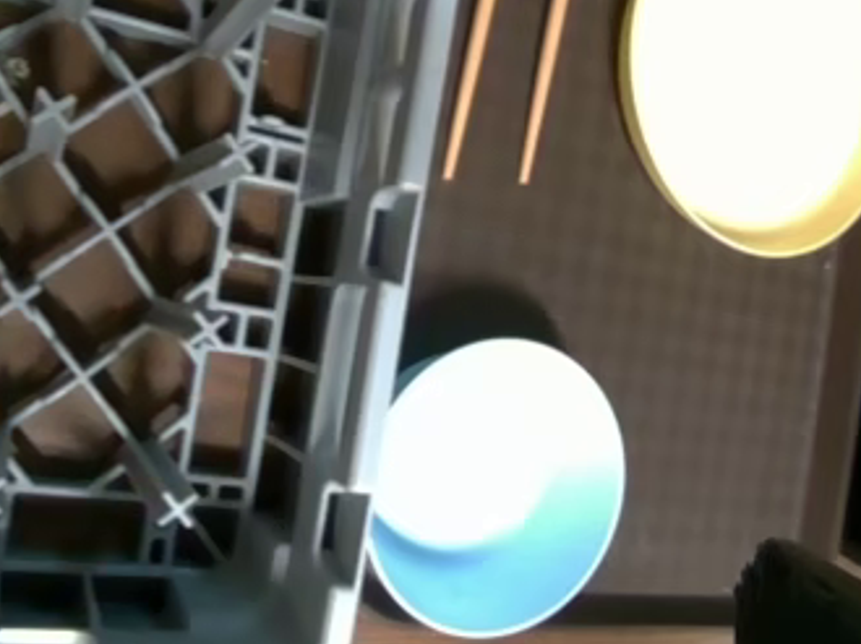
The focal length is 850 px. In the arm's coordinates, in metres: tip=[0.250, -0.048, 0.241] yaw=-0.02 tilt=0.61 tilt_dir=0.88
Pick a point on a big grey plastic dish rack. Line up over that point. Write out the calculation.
Big grey plastic dish rack: pixel (139, 640)
Going straight down, the gripper lands at: (102, 373)
Gap right in the picture ≈ 0.007 m
Gap up in the picture ≈ -0.080 m
Picture right, in the arm's axes = (cos(yaw), sin(yaw)) = (cos(-0.02), sin(-0.02)) = (1.000, -0.020)
Picture up, in the arm's axes = (-sin(yaw), cos(yaw)) = (0.020, 1.000)
Move = gap right · picture right + gap up · picture up = 0.007 · (1.000, -0.020) + (-0.080) · (0.020, 1.000) = (0.005, -0.080) m
New position = tip + move = (0.250, -0.048) + (0.005, -0.080) = (0.255, -0.128) m
Distance to move = √(0.005² + (-0.080)²) = 0.080 m
Lined up to begin with (within 0.02 m)? 0.080 ≥ 0.02, so no
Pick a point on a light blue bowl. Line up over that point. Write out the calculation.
Light blue bowl: pixel (489, 587)
Going straight down, the gripper lands at: (102, 373)
Gap right in the picture ≈ 0.157 m
Gap up in the picture ≈ -0.094 m
Picture right, in the arm's axes = (cos(yaw), sin(yaw)) = (cos(-0.02), sin(-0.02)) = (1.000, -0.020)
Picture up, in the arm's axes = (-sin(yaw), cos(yaw)) = (0.020, 1.000)
Move = gap right · picture right + gap up · picture up = 0.157 · (1.000, -0.020) + (-0.094) · (0.020, 1.000) = (0.155, -0.097) m
New position = tip + move = (0.250, -0.048) + (0.155, -0.097) = (0.405, -0.145) m
Distance to move = √(0.155² + (-0.097)²) = 0.183 m
Lined up to begin with (within 0.02 m)? 0.183 ≥ 0.02, so no
